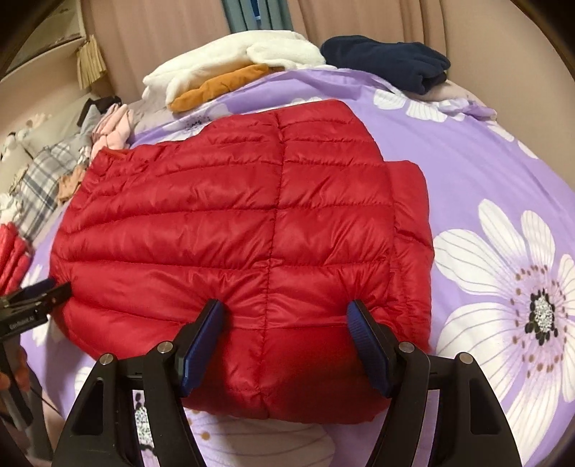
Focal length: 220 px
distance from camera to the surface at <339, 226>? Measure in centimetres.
Approximately 11.7 cm.

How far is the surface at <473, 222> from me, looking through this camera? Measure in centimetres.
Approximately 15.0 cm.

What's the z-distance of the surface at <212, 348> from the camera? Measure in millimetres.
Approximately 88 mm.

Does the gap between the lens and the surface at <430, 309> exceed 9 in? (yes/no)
No.

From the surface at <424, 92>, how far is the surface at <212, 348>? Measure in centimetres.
Approximately 57.2 cm.

